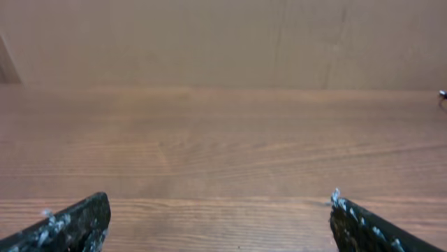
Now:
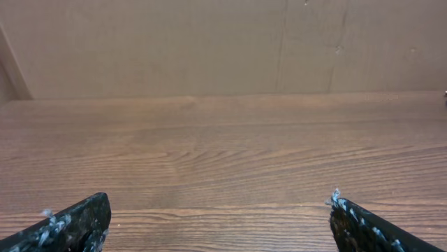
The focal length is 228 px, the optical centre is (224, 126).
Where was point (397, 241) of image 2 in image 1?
on the gripper
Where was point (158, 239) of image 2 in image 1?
[147, 229]
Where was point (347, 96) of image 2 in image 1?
[343, 93]
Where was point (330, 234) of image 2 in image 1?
[322, 229]
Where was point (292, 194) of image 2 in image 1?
[284, 187]
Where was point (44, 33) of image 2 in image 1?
[35, 15]
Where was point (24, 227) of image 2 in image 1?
[9, 214]
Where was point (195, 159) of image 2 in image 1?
[188, 150]
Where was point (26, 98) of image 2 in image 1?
[15, 81]
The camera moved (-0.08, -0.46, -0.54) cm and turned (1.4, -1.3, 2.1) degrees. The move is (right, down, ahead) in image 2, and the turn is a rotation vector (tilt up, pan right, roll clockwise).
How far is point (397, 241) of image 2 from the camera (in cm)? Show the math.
Same point in image 1: it moves with the camera, so can't triangulate
Depth by eye ≈ 6.2 cm
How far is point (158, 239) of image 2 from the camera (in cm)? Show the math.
Same point in image 1: (147, 229)
Lens distortion: small
Without the rotation = (147, 229) rotated by (-1.4, 1.3, -2.1) degrees = (156, 238)
Disparity in x = 156 − 158 = -2 px, too small to triangulate
Depth by eye ≈ 26.1 cm
